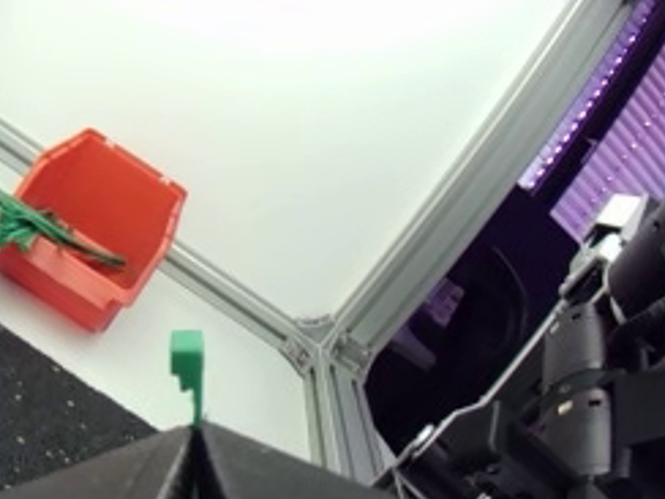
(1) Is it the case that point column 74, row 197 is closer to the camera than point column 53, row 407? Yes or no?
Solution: No
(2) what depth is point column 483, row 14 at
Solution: 65.9 centimetres
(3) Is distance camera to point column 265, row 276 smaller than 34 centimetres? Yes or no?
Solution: No
